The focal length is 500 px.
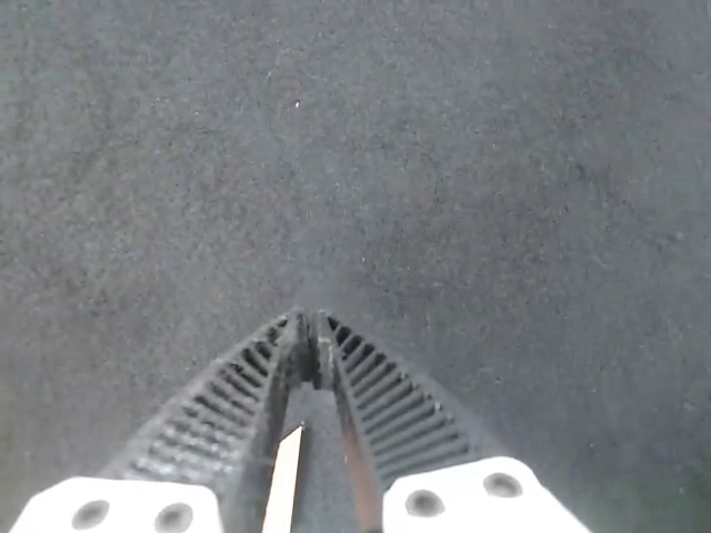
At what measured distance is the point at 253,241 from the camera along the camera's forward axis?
16.8 centimetres

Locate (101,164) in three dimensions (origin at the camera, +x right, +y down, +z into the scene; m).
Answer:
(-0.083, -0.032, 0.171)

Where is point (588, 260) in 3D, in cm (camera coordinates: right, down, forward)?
(7.9, 0.1, 16.7)

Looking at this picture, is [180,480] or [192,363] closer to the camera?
[180,480]

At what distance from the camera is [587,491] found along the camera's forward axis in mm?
158

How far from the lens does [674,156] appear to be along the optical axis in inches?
6.73

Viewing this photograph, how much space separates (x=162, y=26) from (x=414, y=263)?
0.12m

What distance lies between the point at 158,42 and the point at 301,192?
0.07 m

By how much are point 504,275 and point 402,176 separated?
0.156 feet

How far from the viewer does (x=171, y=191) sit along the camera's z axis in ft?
0.56

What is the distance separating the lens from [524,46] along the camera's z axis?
0.576 ft

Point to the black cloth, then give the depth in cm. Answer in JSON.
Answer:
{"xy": [444, 133], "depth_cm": 17.2}

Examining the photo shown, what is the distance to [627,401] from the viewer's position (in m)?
0.16

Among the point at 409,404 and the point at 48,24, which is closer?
the point at 409,404

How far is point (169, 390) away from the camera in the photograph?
162mm

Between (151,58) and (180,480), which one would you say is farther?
(151,58)

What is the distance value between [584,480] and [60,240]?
186 mm

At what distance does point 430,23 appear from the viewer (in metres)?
0.18
